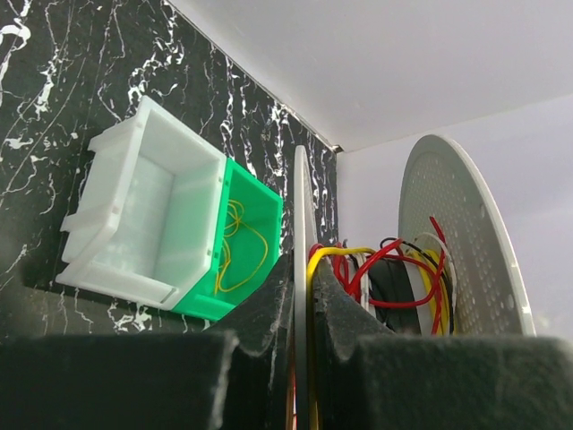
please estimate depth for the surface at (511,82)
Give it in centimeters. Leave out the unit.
74.2
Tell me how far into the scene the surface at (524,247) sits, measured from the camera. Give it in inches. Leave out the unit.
28.1
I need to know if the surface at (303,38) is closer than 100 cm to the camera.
yes
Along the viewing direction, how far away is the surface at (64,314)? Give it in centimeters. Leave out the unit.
35.7
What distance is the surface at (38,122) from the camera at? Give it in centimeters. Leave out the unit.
37.1
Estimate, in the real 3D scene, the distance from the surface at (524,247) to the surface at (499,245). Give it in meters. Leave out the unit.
0.717
